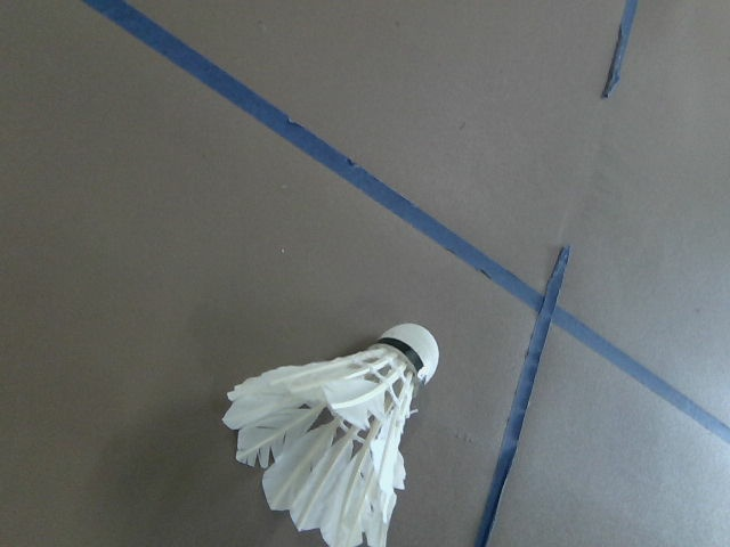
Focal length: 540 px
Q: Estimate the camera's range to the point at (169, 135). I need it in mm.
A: 212 millimetres
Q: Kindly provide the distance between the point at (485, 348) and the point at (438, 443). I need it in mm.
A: 56 millimetres
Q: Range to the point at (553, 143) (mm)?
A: 333 millimetres
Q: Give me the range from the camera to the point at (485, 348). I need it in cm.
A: 28.0 centimetres
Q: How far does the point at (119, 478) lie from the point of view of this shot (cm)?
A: 18.6 centimetres
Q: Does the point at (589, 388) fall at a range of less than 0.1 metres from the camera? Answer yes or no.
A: no
